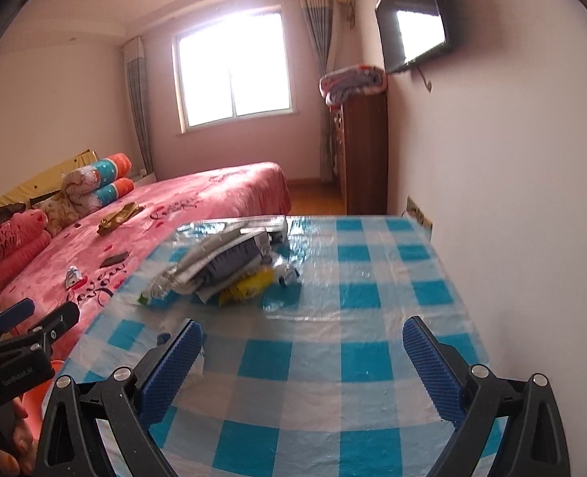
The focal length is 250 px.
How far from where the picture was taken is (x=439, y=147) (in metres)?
0.788

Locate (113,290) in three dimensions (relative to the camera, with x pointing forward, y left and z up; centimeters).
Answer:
(56.9, 52.6, -14.1)

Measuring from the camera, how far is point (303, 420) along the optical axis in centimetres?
18.8

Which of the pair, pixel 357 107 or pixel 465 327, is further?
pixel 357 107

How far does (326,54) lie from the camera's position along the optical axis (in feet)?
6.698

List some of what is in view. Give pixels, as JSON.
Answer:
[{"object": "orange tub", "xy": [48, 387]}]

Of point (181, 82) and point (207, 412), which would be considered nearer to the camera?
point (207, 412)

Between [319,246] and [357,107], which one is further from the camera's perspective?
[357,107]

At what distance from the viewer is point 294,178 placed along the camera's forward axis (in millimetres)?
2840

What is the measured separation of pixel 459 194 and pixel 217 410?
2.814ft

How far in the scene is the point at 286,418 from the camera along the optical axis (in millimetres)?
191

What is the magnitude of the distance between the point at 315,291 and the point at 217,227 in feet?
1.074

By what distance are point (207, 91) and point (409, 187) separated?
8.606ft

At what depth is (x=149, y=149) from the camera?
2718mm

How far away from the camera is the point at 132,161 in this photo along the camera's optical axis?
2.651 m

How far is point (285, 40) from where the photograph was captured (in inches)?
81.66

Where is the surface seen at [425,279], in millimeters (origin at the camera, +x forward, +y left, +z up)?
(347, -207, -63)

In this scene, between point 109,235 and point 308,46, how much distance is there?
254.8 centimetres
